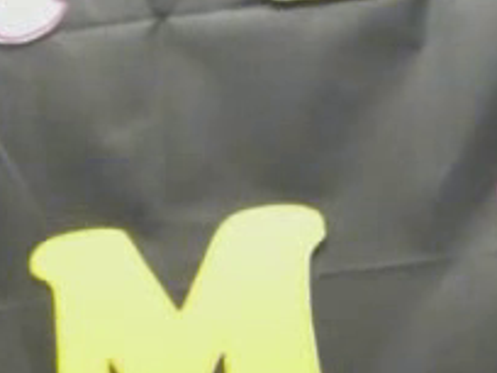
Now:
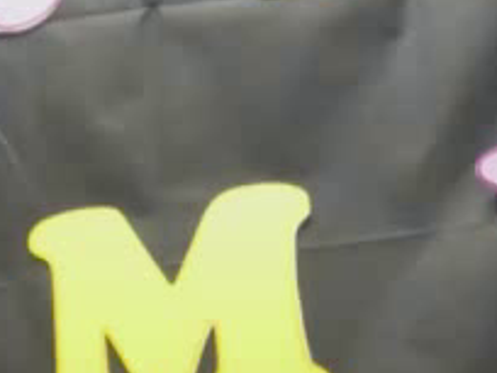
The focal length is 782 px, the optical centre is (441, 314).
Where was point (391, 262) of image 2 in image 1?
[409, 289]
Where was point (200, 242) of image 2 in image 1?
[210, 266]
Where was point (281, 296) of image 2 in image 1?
[293, 323]
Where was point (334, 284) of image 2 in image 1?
[350, 311]
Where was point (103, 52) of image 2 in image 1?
[110, 64]
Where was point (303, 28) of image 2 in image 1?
[318, 40]
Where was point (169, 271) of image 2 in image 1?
[176, 296]
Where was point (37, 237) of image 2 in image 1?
[39, 258]
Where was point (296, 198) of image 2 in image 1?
[309, 220]
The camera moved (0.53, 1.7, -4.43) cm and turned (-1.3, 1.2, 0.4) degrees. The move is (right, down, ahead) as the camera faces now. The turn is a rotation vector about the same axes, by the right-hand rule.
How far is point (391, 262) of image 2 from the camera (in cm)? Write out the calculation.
Match in image 1: (409, 289)
Lens distortion: too large to triangulate
Estimated depth ~ 91.3 cm
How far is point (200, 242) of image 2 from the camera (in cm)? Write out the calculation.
Match in image 1: (210, 266)
Lens distortion: too large to triangulate
Estimated depth ~ 90.1 cm
